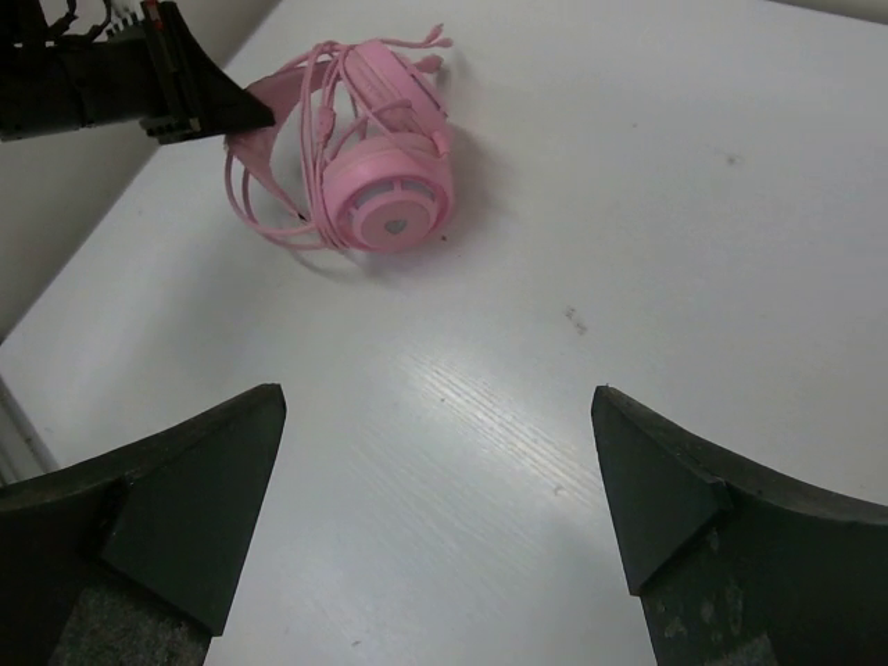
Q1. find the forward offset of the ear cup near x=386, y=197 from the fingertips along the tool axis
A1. 23.5 cm in the pointing direction.

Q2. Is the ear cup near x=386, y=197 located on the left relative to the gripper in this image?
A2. yes

